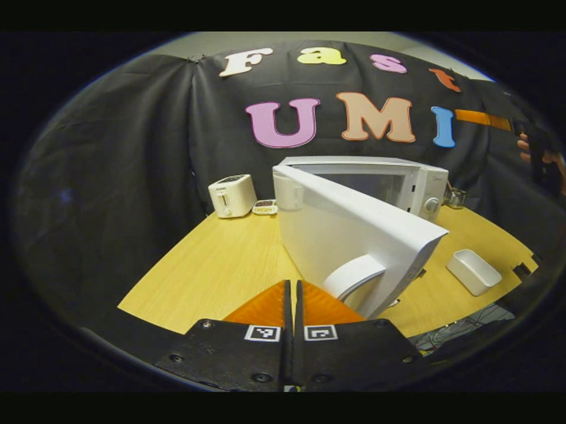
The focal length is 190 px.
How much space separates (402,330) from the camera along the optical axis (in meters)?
0.181

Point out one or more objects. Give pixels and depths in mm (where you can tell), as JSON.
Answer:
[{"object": "white microwave", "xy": [417, 182], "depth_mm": 352}, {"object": "curved handle", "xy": [355, 275], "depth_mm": 119}, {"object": "wooden table", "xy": [210, 265], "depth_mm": 399}, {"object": "small dish", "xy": [265, 206], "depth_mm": 700}, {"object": "white rectangular tray", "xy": [473, 270]}, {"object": "white toaster", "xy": [232, 196], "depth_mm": 623}]

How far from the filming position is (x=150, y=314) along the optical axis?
23.7cm

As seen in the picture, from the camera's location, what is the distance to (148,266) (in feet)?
1.834

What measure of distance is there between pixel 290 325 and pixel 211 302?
27.4 cm

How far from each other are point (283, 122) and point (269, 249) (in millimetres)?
558

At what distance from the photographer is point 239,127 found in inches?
27.37

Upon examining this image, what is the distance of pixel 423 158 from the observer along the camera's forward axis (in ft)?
2.133

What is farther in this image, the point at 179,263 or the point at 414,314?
the point at 179,263

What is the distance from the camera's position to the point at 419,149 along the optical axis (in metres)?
0.644

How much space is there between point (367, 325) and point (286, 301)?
55mm

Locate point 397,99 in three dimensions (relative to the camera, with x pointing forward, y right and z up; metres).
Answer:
(0.558, 0.482, 0.558)

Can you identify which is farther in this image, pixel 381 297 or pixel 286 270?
pixel 286 270

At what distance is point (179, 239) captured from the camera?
73.4 cm

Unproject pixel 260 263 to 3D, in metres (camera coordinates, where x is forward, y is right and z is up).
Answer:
(0.399, -0.050, -0.129)

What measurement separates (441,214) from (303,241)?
0.603 m

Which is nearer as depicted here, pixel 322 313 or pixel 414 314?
pixel 322 313

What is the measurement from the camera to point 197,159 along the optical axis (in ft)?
2.445
